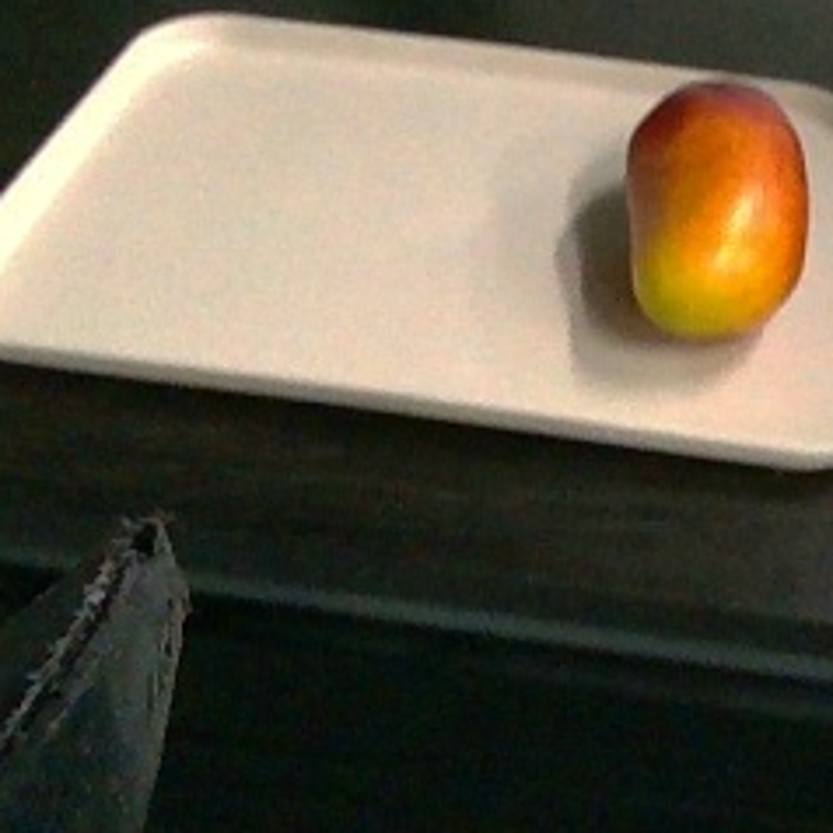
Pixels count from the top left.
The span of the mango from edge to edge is 0.057m.
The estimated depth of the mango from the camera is 0.445m.
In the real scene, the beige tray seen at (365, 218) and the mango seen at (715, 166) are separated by 0.133m, point to point.
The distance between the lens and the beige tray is 0.499m.
